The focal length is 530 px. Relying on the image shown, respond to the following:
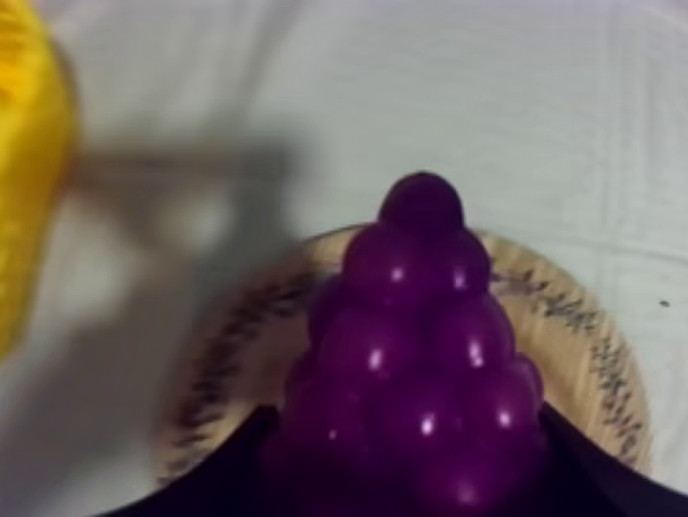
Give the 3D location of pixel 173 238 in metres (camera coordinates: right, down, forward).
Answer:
(-0.109, -0.013, 0.328)

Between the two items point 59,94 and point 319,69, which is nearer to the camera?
point 59,94

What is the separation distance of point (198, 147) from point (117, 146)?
5.7 centimetres

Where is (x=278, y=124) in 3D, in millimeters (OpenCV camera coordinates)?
(-44, -89, 344)

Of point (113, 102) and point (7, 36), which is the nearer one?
point (7, 36)

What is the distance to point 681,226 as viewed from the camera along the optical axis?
35.4 cm

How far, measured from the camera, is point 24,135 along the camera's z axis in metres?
0.223

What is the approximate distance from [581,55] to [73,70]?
0.380m

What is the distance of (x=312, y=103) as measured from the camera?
1.143 ft

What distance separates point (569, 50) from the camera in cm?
36.4

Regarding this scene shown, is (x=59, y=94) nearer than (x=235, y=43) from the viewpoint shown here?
Yes

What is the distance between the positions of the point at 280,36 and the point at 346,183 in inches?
4.65

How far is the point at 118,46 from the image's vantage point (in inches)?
13.06

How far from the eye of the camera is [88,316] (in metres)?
0.320

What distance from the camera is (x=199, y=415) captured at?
31.8cm

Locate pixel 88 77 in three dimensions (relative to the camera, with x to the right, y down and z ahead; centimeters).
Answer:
(-18.2, -12.6, 32.8)

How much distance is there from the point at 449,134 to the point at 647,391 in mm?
241

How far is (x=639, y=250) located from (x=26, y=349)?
44.3 centimetres

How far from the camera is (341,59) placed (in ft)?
1.161

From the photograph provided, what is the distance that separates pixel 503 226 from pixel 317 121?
142 mm

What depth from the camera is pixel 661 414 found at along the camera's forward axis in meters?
0.340
